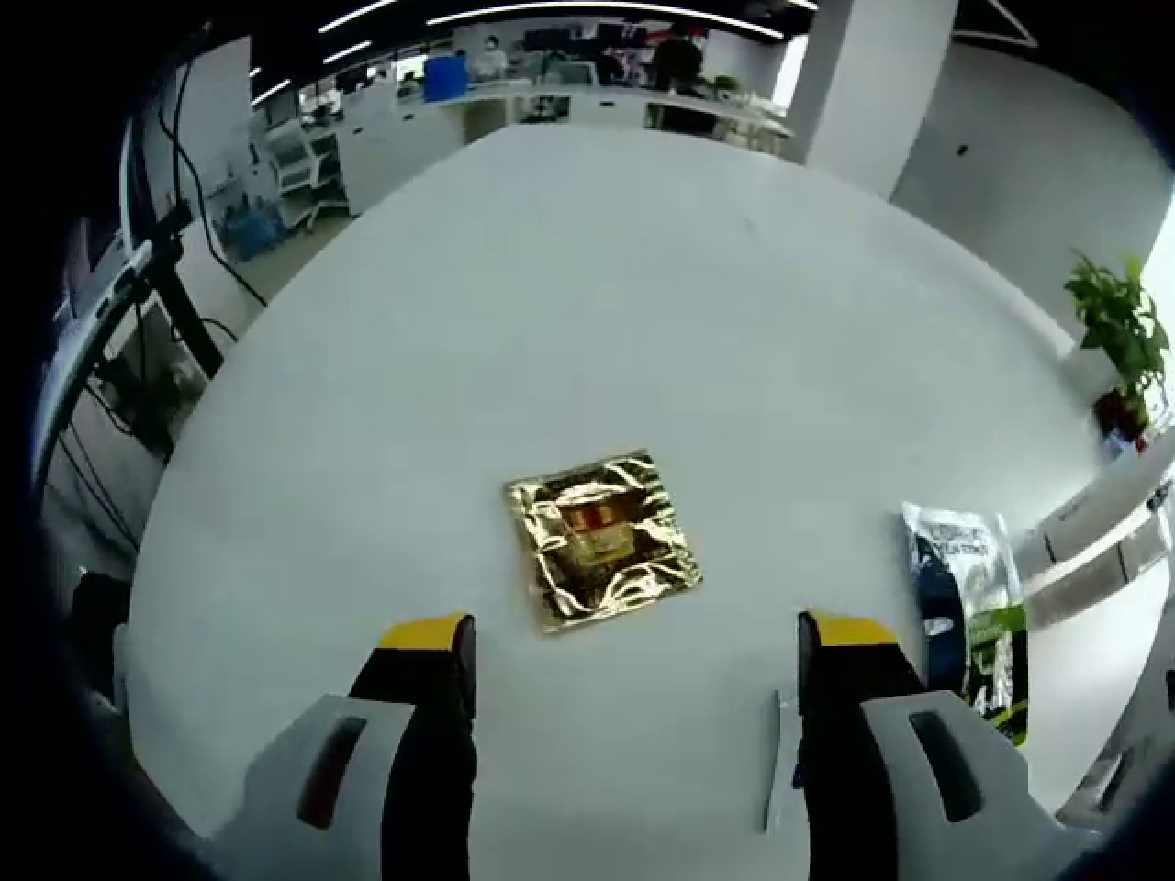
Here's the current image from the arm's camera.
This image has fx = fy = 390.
Operator: For a two-finger grasp, how wide is the gold sachet seen at <606, 542>?
[A] 3.6 cm
[B] 5.8 cm
Robot: B
